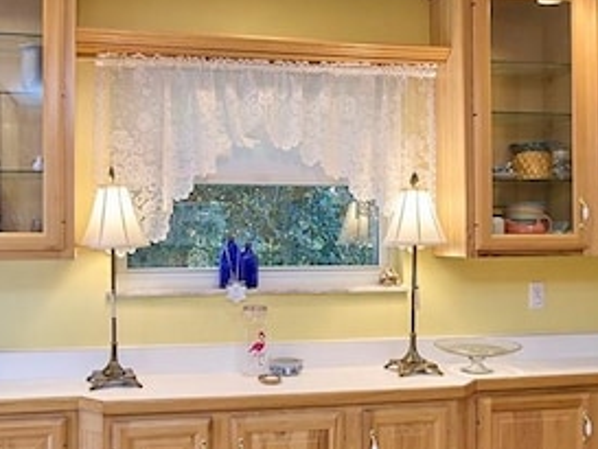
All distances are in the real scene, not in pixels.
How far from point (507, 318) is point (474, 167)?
2.42 feet

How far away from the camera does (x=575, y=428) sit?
2.97 m

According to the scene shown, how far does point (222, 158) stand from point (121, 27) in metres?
0.62

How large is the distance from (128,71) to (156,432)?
131cm

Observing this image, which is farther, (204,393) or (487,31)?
(487,31)

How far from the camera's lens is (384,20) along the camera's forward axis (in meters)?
3.35

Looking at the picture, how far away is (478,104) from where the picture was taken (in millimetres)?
3096

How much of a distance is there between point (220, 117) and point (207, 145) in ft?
0.39

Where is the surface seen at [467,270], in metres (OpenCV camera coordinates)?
(0.72, 0.20, 3.35)

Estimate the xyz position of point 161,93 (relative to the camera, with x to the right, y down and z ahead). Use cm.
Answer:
(-51, -47, 294)

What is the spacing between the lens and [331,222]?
129 inches

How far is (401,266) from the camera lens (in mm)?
3310

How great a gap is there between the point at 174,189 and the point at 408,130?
957mm

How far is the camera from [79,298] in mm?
2969

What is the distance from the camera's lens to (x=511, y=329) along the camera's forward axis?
11.1 feet

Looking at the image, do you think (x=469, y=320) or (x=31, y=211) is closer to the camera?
(x=31, y=211)

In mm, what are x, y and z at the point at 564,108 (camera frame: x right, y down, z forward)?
(1051, -450, 3216)

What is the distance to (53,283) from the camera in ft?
9.69

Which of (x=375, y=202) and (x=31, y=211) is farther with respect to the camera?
(x=375, y=202)

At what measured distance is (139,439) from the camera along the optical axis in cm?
250

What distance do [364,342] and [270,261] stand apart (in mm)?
508
